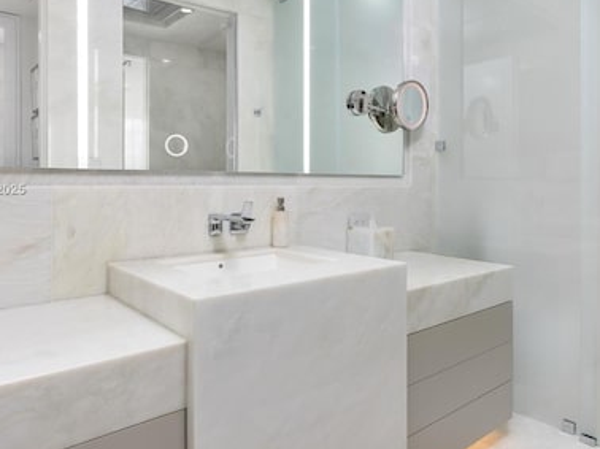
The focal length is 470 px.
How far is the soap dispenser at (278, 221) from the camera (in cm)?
169.4
